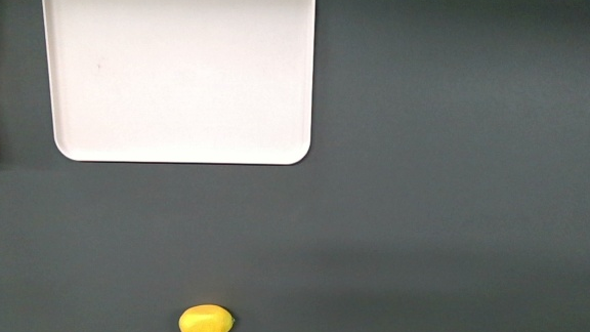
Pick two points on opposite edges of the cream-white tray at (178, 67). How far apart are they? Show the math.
True size ≈ 38.3 cm
Edges: (48, 67), (312, 67)
Apparent size = 312 − 48 = 264 px
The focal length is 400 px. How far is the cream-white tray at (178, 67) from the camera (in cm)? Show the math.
Depth = focal length × true size ÷ apparent size = 400 × 38.3 ÷ 264 = 58.0 cm
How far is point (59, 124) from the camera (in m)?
0.59
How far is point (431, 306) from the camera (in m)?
0.62
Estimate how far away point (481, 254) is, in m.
0.61
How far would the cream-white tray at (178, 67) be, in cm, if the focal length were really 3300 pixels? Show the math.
Depth = focal length × true size ÷ apparent size = 3300 × 38.3 ÷ 264 = 478.7 cm
